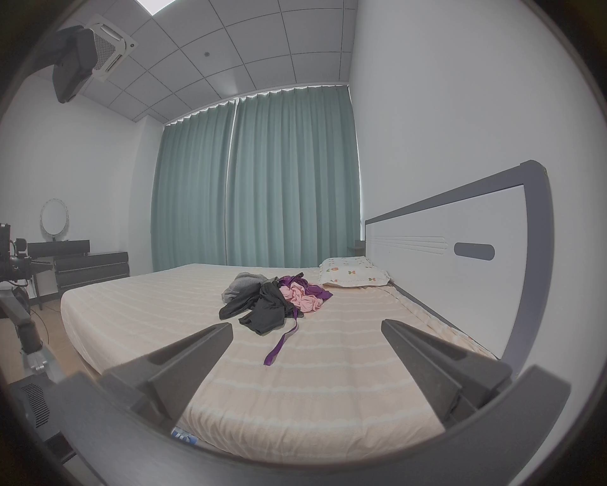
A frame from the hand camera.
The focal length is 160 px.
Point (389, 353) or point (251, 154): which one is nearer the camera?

point (389, 353)

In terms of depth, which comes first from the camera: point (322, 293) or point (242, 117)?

point (322, 293)

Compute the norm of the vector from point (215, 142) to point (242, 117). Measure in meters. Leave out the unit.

0.54

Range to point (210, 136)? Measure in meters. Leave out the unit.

2.01

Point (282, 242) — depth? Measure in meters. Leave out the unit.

1.96

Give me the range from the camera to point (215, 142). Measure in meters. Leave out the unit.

2.00

